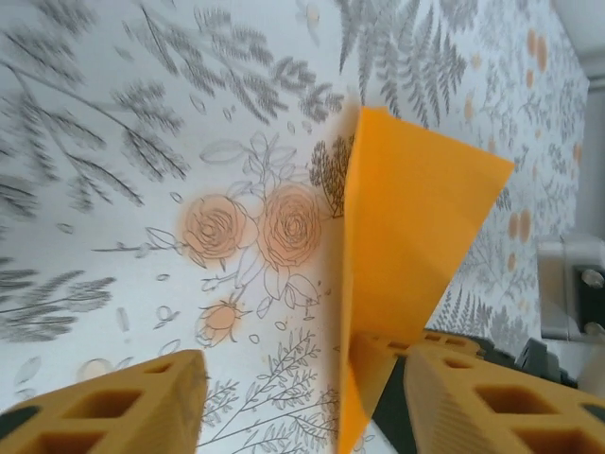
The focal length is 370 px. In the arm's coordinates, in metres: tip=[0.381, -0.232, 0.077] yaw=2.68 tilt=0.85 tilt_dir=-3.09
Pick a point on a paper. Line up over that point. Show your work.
Paper: pixel (423, 189)
Where the gripper would land: (181, 312)
Offset right in the image ≈ 0.109 m
Offset up in the image ≈ 0.045 m
Image right, in the arm's axes = (cos(yaw), sin(yaw)) = (cos(2.68), sin(2.68)) = (-0.895, 0.445)
Image up, in the arm's axes = (-sin(yaw), cos(yaw)) = (-0.445, -0.895)
Move = offset right × image right + offset up × image up = 0.109 × (-0.895, 0.445) + 0.045 × (-0.445, -0.895) = (-0.118, 0.008) m
New position = tip + move = (0.381, -0.232) + (-0.118, 0.008) = (0.263, -0.224) m
Length of the move = √((-0.118)² + 0.008²) = 0.118 m
Lined up before moving (within 0.02 m)? 0.118 ≥ 0.02, so no
